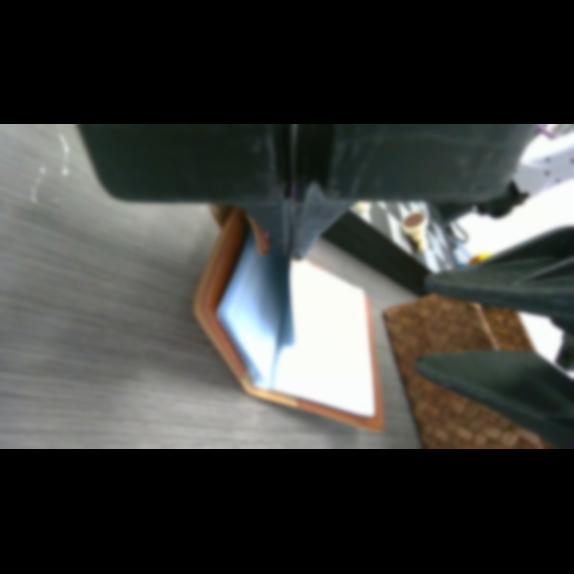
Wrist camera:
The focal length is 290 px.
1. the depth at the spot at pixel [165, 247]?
The camera is 14.4 centimetres from the spot at pixel [165, 247].
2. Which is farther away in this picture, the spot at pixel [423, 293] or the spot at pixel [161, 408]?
The spot at pixel [423, 293] is further away.
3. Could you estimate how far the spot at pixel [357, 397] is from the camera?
Approximately 17.3 centimetres.
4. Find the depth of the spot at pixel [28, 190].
Somewhere near 11.2 centimetres.
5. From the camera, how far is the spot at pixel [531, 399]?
Estimated at 14.6 centimetres.
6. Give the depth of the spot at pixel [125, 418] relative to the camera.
10.6 centimetres, roughly.
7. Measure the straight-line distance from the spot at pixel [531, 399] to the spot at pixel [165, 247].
About 19.8 centimetres.
